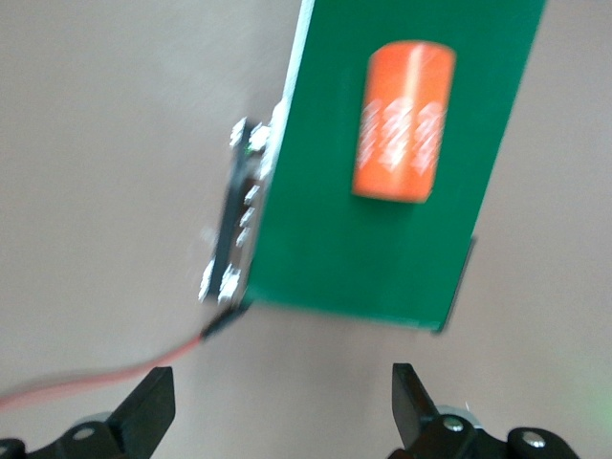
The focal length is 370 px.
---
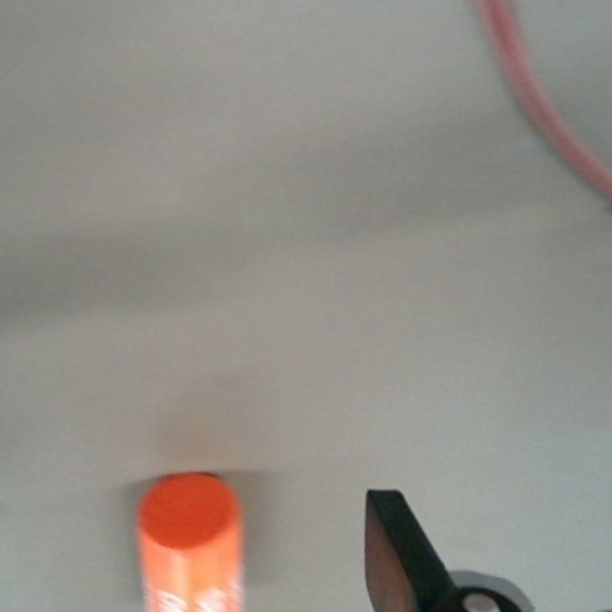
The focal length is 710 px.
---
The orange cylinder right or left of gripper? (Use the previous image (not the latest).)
Right
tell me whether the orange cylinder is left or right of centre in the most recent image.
Left
